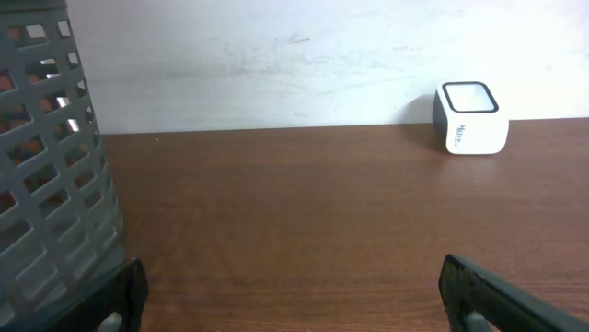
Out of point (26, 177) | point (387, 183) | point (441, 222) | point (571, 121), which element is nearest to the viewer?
point (26, 177)

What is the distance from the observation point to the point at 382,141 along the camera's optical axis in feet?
1.804

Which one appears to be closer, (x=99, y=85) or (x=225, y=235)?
(x=225, y=235)

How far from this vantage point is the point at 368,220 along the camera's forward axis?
14.52 inches

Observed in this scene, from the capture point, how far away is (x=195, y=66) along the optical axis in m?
0.593

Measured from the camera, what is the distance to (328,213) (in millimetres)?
387

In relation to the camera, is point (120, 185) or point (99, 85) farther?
point (99, 85)

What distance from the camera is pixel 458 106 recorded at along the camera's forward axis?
19.11 inches

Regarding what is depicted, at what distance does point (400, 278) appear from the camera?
292mm

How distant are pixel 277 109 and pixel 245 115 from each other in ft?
0.234

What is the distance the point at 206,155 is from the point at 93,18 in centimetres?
34.1

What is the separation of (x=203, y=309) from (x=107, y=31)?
56.6cm

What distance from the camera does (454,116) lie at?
1.546 feet

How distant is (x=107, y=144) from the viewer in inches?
24.76

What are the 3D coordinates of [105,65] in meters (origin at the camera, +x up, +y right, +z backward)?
(0.208, -0.389, -0.605)

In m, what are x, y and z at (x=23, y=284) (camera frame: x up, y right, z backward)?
(-0.083, -0.193, -0.210)

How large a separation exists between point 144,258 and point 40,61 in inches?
8.66
